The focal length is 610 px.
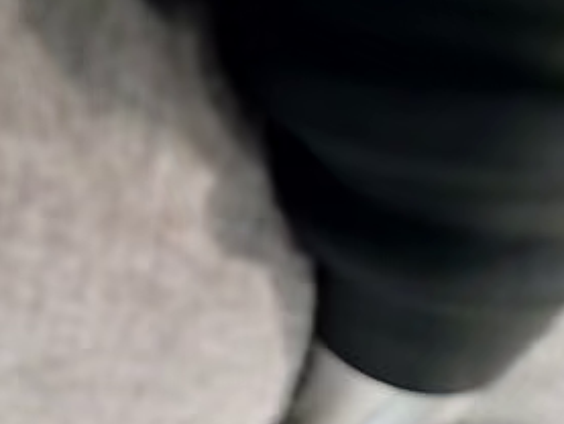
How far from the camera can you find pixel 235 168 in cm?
6.9

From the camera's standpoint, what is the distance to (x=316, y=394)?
0.254 ft

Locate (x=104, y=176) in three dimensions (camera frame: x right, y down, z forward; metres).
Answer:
(-0.017, -0.004, 0.060)

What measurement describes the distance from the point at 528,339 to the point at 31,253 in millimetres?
57

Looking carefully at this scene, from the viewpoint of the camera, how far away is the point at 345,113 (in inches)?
2.48

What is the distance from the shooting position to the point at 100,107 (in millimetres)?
59

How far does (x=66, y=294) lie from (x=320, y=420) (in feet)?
0.125

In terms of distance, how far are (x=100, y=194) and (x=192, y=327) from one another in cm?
1.9

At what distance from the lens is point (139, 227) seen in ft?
0.205

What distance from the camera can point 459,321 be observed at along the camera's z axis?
0.073m

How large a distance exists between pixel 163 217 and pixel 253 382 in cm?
2.4

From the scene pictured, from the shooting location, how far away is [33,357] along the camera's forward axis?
0.193 feet

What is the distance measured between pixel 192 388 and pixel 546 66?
46 millimetres

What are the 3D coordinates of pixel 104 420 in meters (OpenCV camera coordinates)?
(-0.020, 0.023, 0.065)

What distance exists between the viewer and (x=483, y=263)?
0.067m

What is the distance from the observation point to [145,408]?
6.7 centimetres

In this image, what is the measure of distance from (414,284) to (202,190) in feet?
0.080

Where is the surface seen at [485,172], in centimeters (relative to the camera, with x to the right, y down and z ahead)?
(1.8, -0.3, 6.1)

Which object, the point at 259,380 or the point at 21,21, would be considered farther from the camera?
the point at 259,380
